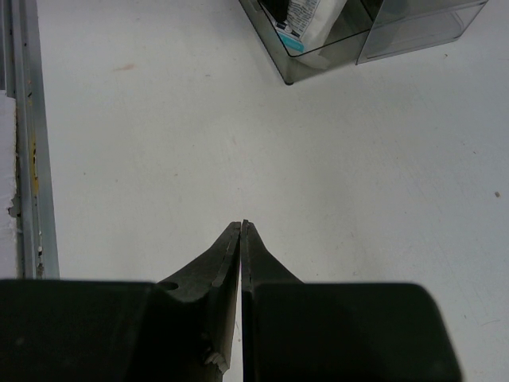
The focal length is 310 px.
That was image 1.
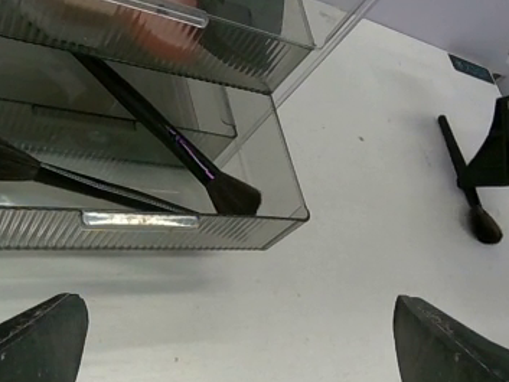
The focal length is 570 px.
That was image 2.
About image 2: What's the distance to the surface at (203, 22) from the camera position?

13.1 in.

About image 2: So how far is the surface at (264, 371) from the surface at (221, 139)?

7.1 in.

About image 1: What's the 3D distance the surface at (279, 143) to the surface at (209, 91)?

4.5 in.

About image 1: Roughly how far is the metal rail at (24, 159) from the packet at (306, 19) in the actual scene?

14.4 in.

